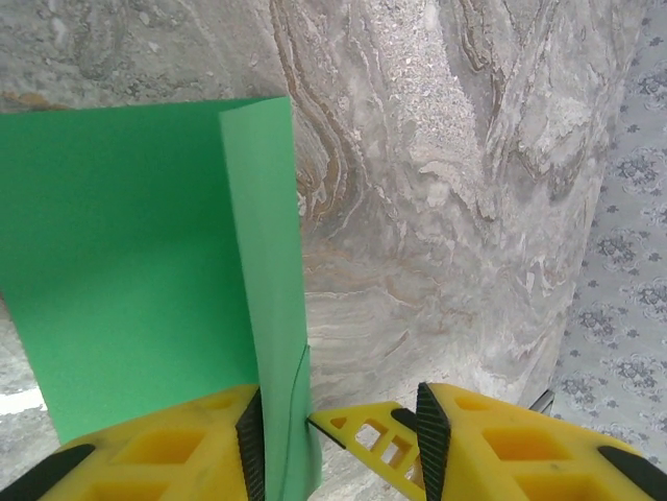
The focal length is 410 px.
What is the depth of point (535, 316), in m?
0.466
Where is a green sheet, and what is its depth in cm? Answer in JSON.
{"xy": [149, 307], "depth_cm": 12.2}
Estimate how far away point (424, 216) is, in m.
0.237
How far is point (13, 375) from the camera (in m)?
0.105
